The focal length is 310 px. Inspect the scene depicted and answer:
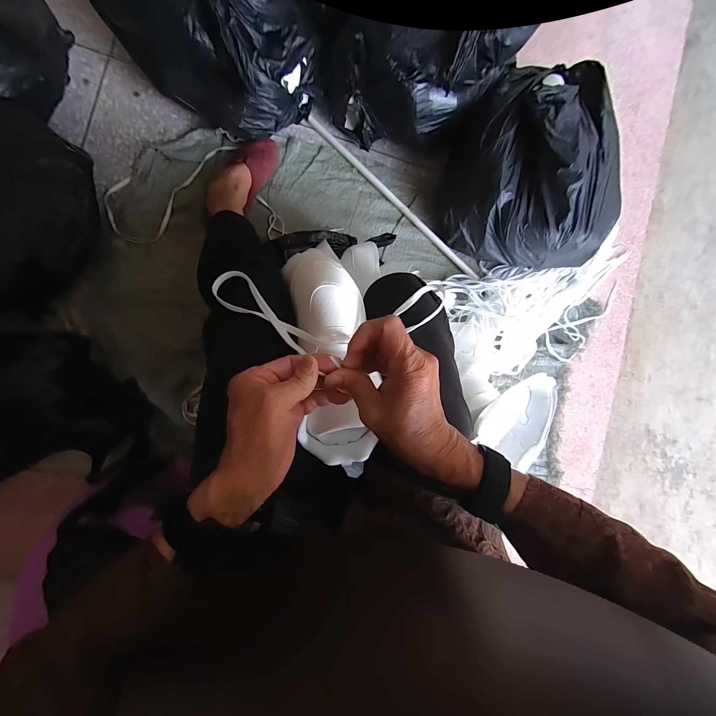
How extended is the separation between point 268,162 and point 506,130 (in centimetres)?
52.8

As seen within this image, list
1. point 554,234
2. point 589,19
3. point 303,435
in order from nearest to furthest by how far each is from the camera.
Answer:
point 303,435, point 554,234, point 589,19

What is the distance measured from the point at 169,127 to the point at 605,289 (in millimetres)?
1258

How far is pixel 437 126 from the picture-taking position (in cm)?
69.2

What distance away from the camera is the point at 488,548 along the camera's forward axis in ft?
1.189

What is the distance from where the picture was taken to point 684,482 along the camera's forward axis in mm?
985

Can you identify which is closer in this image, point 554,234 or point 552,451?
point 554,234

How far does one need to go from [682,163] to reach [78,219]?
5.459 ft

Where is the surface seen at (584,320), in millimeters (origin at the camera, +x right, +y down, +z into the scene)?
(649, -107, 879)

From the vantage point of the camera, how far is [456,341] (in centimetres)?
62.7

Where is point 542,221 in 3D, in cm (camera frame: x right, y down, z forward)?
(39.9, -29.5, 66.4)

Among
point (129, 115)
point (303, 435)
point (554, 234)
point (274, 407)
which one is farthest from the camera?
point (129, 115)

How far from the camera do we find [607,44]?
2.947ft

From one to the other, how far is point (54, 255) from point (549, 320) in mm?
1209

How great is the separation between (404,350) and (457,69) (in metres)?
0.600

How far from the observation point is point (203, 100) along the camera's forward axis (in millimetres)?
641

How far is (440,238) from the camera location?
31.94 inches

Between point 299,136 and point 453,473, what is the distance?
0.878 m

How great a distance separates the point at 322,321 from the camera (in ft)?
1.176

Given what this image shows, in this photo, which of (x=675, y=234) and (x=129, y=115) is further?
(x=675, y=234)

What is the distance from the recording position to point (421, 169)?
32.40 inches

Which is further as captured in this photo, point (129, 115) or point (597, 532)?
point (129, 115)

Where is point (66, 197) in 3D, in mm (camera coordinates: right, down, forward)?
(-590, -325, 620)
